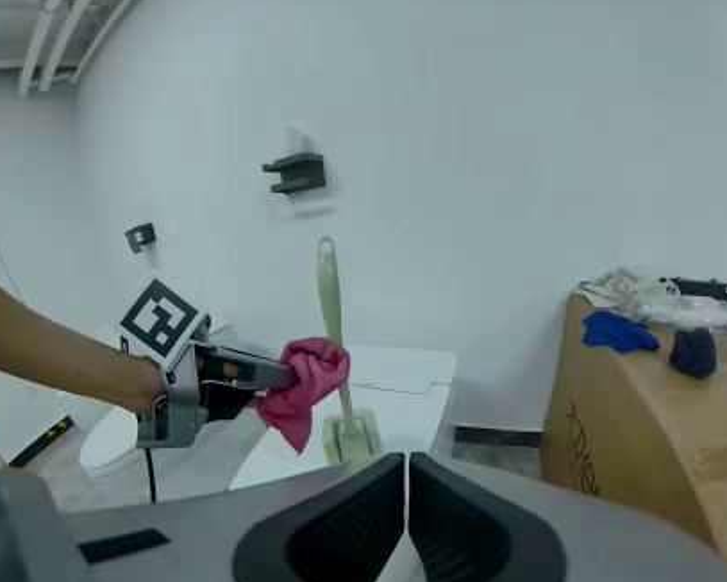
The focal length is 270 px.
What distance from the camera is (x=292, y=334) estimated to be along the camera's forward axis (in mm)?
1088

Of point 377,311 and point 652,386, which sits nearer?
point 652,386

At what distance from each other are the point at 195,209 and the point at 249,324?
21.11 inches

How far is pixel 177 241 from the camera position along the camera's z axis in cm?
120.7

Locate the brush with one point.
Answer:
[331, 324]

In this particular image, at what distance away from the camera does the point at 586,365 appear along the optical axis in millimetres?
448

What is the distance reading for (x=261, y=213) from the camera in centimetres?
95.9

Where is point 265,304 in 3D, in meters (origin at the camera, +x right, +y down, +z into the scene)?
(-0.397, 0.048, 1.092)

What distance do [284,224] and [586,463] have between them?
3.534 ft

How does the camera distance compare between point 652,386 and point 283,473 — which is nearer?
point 652,386

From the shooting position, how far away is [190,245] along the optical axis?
1.173 metres

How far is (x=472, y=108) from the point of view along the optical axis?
60.0 cm

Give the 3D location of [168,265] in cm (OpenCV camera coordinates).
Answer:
(-99.6, -15.6, 129.4)

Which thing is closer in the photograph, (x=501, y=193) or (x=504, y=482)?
(x=504, y=482)

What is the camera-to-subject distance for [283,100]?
2.603ft

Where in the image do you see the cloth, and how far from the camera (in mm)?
[308, 377], 303 mm

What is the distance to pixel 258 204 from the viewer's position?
3.126ft

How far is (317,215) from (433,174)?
1.251 ft

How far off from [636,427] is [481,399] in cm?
63.5
